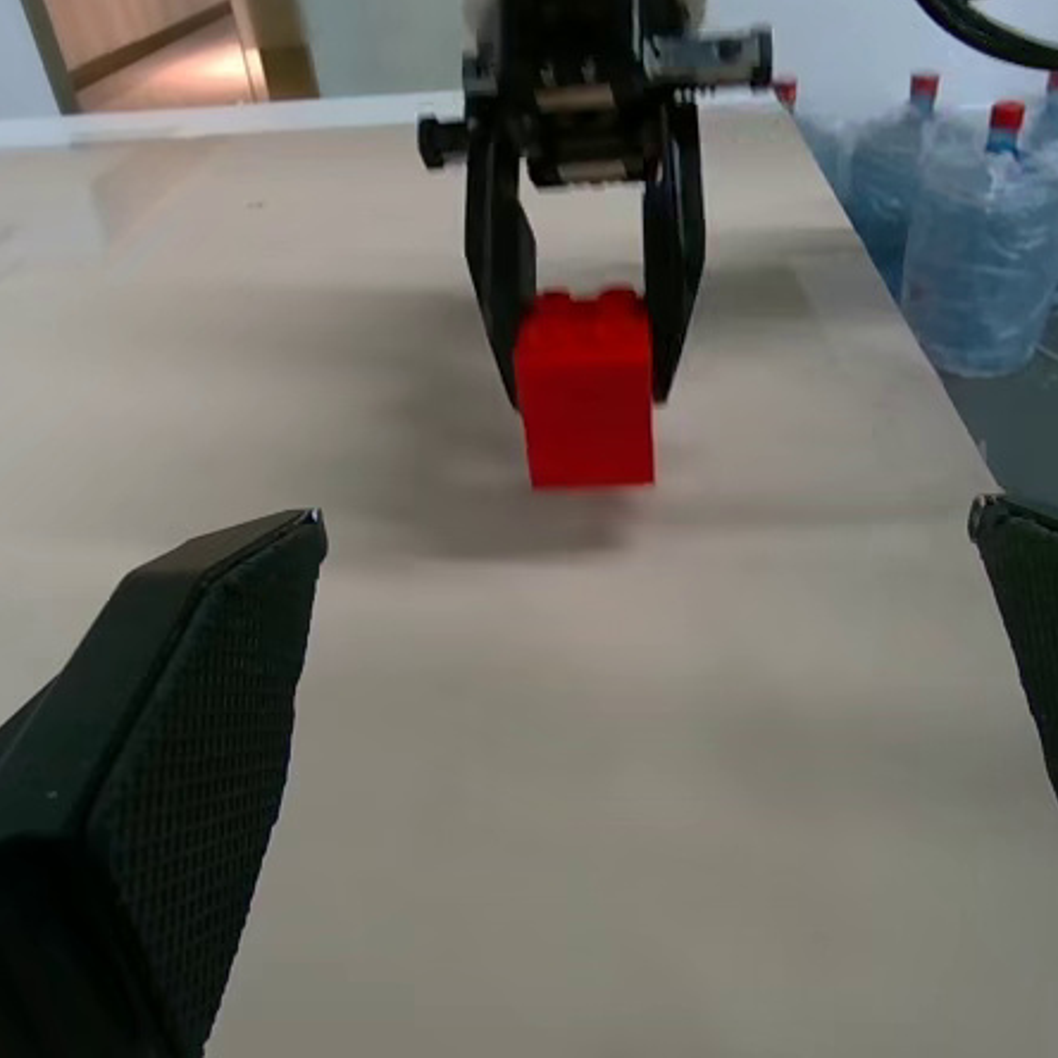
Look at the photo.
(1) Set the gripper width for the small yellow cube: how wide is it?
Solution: I can't find the small yellow cube in this picture.
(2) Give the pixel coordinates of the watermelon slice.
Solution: This image doesn't seem to have a watermelon slice in it.
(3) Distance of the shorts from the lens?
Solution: This photo doesn't show any shorts.
